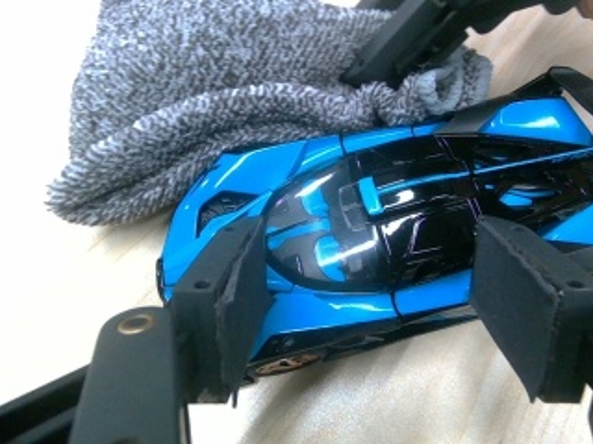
The point at (x=217, y=280) appears at a camera distance of 7.0 cm.
The point at (x=453, y=404) is at a depth of 10.9 cm.
Relative to the camera, the point at (x=160, y=163) sits at a depth of 12.8 cm.
Measured from the camera, the point at (x=566, y=419) is 10.3 cm away.
